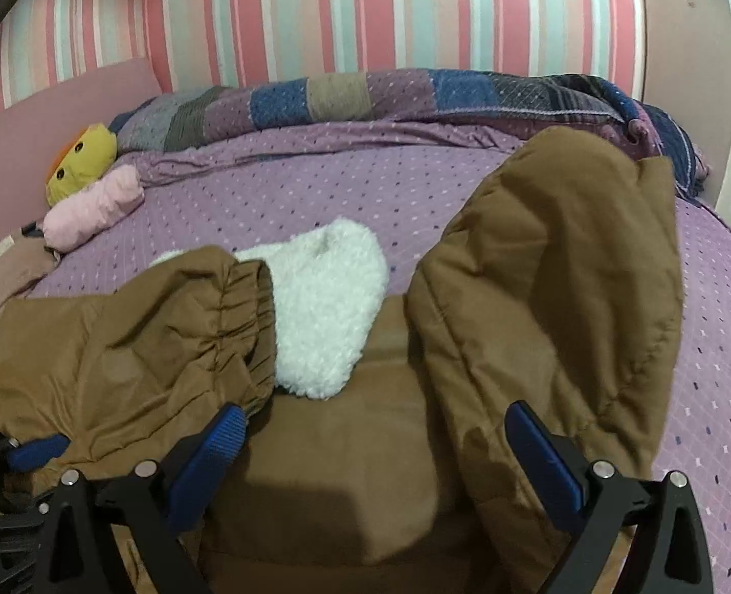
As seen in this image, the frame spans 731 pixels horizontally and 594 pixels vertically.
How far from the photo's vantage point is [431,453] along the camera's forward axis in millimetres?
151

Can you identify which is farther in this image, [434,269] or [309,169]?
[309,169]

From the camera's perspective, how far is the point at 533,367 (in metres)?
0.14

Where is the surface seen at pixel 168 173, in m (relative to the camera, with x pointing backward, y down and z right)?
(-0.694, -0.344, -0.544)

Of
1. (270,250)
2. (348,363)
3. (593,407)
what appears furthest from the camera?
(270,250)

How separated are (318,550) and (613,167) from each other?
0.26 metres

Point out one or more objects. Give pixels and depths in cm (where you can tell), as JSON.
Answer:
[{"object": "patchwork quilt", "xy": [373, 97], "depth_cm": 66.1}, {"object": "purple dotted bedsheet", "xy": [322, 179], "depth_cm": 54.7}, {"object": "pink garment", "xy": [96, 207]}, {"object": "yellow plush toy", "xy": [84, 161]}]

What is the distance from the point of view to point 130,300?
16.5 centimetres

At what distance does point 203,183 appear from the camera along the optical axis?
626 millimetres

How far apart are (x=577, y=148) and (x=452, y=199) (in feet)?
1.03

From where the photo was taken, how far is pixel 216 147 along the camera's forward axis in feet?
2.34

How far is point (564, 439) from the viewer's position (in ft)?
0.25

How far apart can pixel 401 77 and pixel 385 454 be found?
804mm

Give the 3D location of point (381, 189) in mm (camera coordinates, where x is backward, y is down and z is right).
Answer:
(-492, -176, 25)

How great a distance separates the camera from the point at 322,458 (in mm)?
153

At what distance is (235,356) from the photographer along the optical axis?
0.503 feet

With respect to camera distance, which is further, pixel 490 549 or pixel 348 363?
pixel 348 363

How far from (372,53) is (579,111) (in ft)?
2.59
